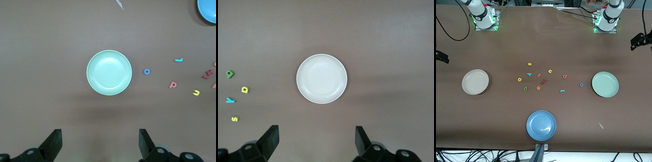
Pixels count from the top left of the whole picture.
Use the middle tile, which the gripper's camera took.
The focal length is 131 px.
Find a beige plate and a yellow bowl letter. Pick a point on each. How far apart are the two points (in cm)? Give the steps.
Beige plate: at (321, 78), depth ≈ 52.9 cm
Yellow bowl letter: at (245, 89), depth ≈ 54.1 cm
Offset in the image plane ≈ 32.4 cm
Depth offset = 54.1 − 52.9 = 1.2 cm
Total distance = √(offset in the image plane² + depth offset²) = √(32.4² + 1.2²) = 32.4 cm
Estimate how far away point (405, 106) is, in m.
0.556
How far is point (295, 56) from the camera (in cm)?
51.4
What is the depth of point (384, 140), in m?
0.591
